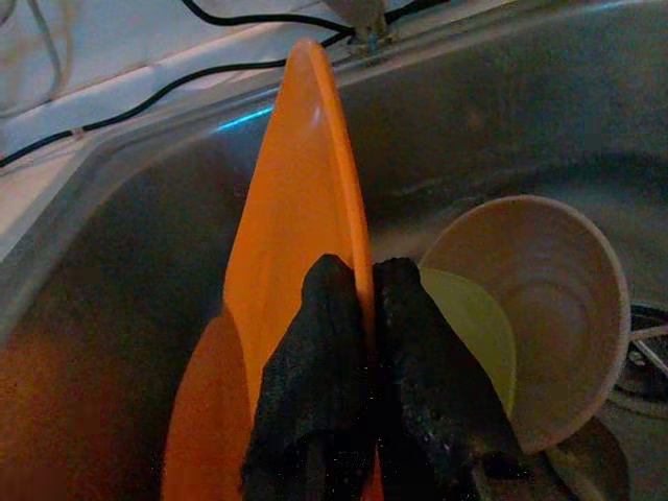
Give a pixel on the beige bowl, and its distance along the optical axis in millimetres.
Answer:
(543, 304), 275 mm
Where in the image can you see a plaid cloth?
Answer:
I'd need a view that shows the plaid cloth, and this one doesn't.
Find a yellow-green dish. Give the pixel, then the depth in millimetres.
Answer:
(470, 314), 268 mm
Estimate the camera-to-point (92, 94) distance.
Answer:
I'd estimate 409 mm.
